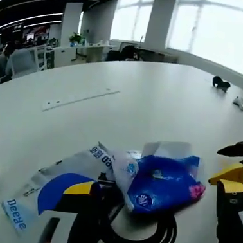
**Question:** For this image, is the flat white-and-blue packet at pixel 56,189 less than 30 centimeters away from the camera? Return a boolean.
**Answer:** True

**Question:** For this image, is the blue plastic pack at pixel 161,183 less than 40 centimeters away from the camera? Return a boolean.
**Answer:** True

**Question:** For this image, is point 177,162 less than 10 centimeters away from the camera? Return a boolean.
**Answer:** False

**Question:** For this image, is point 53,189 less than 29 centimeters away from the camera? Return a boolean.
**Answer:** True

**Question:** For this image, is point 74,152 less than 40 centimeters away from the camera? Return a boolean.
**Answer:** True

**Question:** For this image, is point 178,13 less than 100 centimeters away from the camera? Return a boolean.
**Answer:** False

